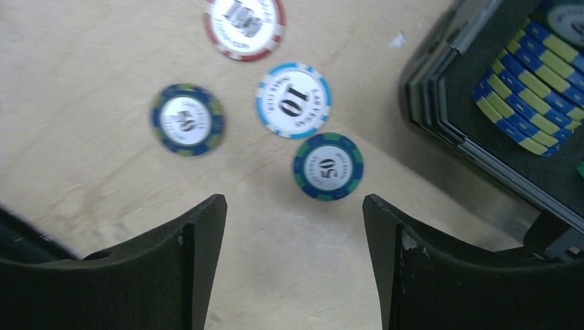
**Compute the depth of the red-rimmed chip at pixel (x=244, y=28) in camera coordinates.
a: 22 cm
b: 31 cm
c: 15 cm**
c

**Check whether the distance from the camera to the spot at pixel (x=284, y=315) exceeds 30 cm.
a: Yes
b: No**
b

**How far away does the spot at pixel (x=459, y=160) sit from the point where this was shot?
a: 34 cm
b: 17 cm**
b

